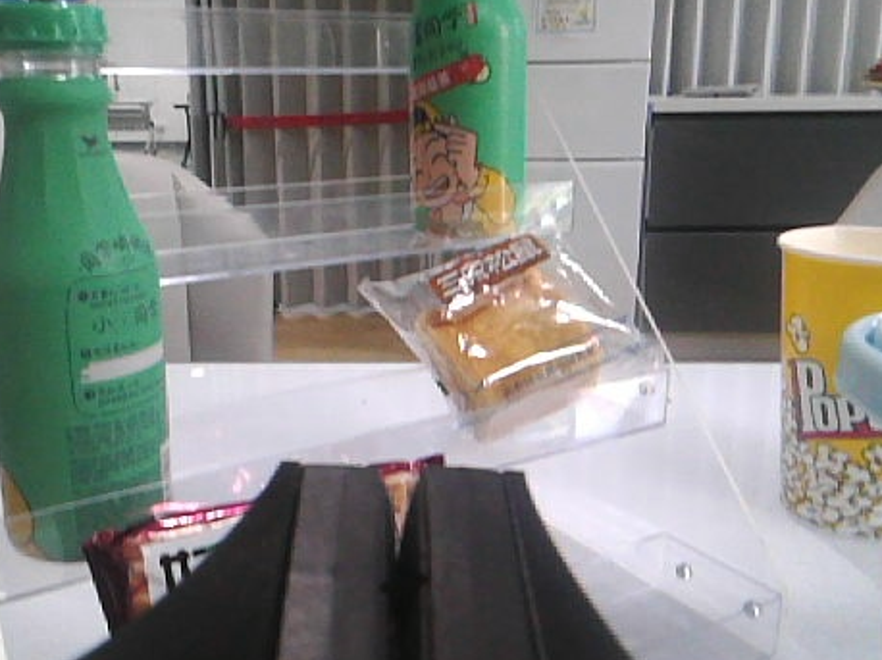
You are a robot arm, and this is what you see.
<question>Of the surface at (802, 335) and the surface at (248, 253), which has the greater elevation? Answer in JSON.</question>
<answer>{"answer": "surface at (248, 253)"}</answer>
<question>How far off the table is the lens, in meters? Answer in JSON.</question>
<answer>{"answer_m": 0.283}</answer>
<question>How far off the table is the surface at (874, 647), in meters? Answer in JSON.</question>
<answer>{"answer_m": 0.000}</answer>
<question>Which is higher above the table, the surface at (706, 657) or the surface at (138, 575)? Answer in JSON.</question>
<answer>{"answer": "surface at (138, 575)"}</answer>
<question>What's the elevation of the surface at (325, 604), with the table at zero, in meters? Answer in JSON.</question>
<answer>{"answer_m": 0.236}</answer>
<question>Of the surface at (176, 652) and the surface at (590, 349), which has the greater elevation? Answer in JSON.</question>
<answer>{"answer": "surface at (176, 652)"}</answer>
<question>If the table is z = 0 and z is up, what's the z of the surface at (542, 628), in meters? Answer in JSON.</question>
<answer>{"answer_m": 0.235}</answer>
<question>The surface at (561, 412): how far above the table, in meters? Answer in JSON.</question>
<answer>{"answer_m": 0.119}</answer>
